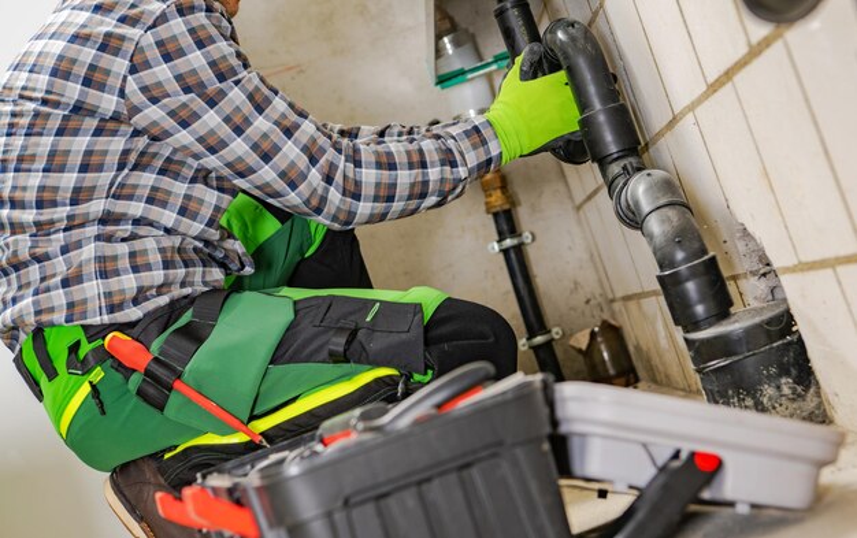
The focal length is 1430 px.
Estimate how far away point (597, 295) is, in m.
2.689
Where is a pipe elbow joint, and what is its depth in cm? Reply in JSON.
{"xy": [648, 197], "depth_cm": 183.9}
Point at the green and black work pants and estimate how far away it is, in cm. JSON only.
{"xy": [259, 349], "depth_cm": 183.8}
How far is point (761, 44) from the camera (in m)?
1.573
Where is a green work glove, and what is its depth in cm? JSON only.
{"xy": [531, 112], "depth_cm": 203.0}
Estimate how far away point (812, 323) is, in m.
1.690
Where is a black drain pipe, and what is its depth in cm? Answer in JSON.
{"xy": [520, 274], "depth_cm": 262.2}
